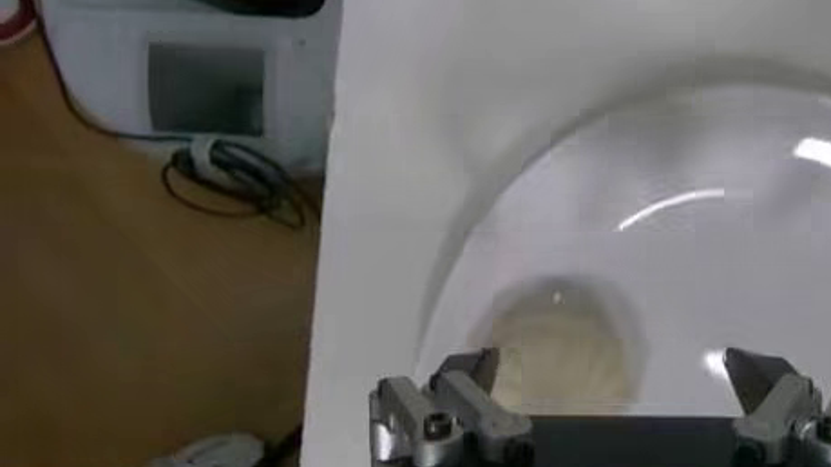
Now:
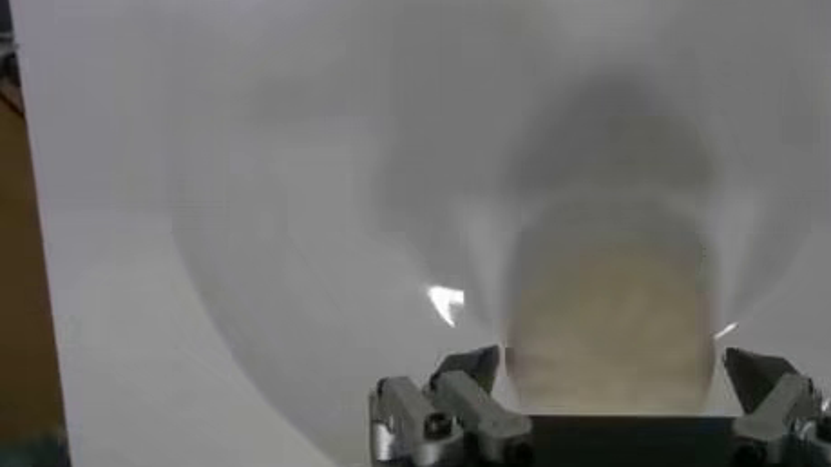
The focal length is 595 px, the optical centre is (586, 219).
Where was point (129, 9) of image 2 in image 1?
[400, 261]
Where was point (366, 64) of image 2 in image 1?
[570, 328]
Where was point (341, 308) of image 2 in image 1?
out of view
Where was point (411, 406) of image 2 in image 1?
on the gripper
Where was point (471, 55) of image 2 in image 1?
[649, 331]
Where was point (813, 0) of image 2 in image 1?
out of view
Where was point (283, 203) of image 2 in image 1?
hidden
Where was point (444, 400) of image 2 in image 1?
on the gripper
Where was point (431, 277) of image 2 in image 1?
out of view
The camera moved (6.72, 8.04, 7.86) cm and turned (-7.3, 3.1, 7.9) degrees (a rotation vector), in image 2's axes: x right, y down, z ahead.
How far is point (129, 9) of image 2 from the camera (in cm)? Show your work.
In image 1: (400, 261)
Lens distortion: small
Corrected for the turn = (400, 261) rotated by (7.3, -3.1, -7.9) degrees = (367, 213)
Parallax in x = 367 - 129 = 238 px
Pixels from centre = 367 - 586 = -219 px
Depth = (focal length × move right - pixels from centre × move ahead) / parallax = (595 × 6.72 - (-219) × 7.86) / 238 = (3998.4 - (-1721.34)) / 238 = 5719.74 / 238 = 24.0 cm
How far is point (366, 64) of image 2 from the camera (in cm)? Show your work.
In image 1: (570, 328)
Lens distortion: small
Corrected for the turn = (570, 328) rotated by (7.3, -3.1, -7.9) degrees = (548, 255)
Parallax in y = 255 - 64 = 191 px
Pixels from centre = 255 - 219 = 36 px
Depth = (focal length × move down - pixels from centre × move ahead) / parallax = (595 × 8.04 - 36 × 7.86) / 191 = (4783.8 - 282.96) / 191 = 4500.84 / 191 = 23.6 cm
